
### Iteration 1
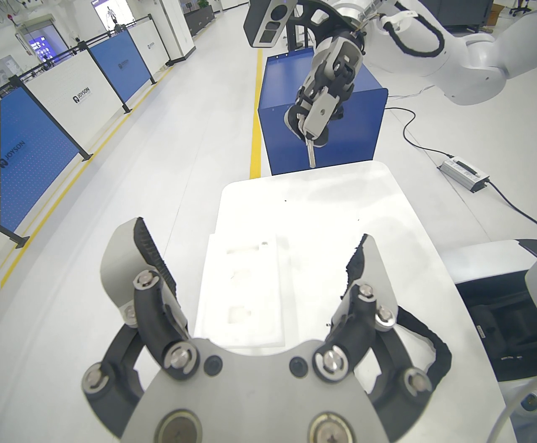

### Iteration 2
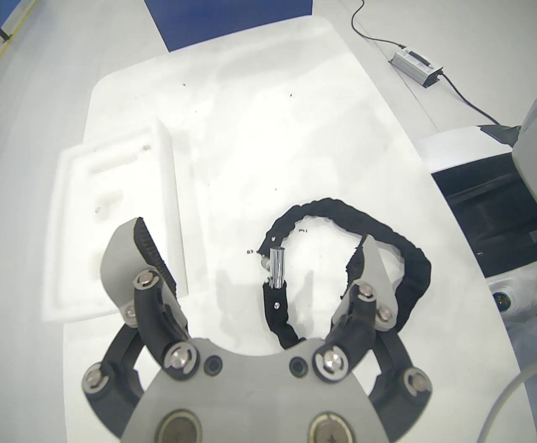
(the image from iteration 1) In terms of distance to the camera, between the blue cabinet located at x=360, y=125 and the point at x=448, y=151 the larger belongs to the point at x=448, y=151.
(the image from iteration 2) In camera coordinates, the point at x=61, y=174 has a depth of 0.33 meters.

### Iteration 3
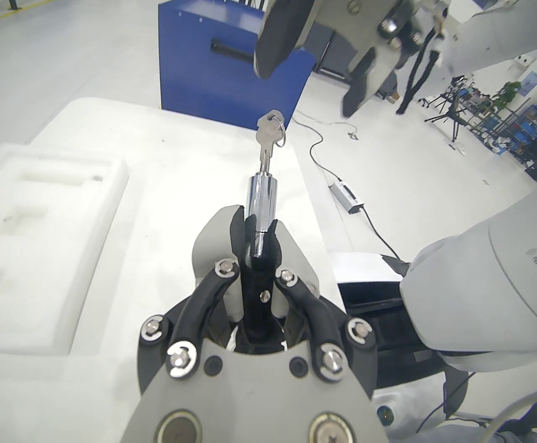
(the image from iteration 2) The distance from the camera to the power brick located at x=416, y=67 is 1.04 meters.
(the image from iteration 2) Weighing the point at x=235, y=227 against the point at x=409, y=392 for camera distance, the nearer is the point at x=409, y=392.
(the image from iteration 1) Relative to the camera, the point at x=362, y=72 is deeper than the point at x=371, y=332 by 0.61 meters.
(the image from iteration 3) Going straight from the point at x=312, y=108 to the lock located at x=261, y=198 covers 2.86 meters.
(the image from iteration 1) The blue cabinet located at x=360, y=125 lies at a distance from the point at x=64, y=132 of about 3.61 meters.
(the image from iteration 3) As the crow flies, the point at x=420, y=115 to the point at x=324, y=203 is 4.76 meters.
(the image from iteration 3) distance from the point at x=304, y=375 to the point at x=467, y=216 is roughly 3.13 meters
